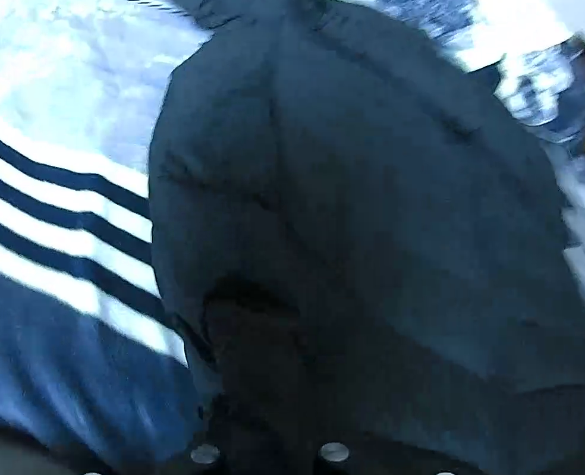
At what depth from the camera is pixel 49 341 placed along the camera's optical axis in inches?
4.88

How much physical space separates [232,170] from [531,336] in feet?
0.79

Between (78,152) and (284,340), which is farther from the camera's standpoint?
(78,152)

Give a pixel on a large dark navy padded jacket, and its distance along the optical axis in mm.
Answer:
(366, 211), 218 mm

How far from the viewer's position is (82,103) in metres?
0.20

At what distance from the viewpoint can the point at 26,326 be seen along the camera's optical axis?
0.12m

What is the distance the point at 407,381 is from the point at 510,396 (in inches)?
3.52

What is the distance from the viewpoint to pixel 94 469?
109 mm

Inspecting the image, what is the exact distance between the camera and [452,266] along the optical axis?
0.22 meters

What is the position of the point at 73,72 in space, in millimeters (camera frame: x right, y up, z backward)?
(-157, 129, -215)

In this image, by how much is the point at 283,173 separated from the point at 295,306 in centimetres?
8.2

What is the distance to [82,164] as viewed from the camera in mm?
181

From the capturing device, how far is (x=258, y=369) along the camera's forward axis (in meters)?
0.12

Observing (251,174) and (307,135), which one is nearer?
(251,174)

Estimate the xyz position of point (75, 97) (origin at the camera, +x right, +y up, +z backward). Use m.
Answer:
(-0.144, 0.102, -0.204)

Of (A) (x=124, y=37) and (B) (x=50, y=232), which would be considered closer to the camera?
(B) (x=50, y=232)

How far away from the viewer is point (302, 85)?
9.96 inches

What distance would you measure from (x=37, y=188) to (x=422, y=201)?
0.24m
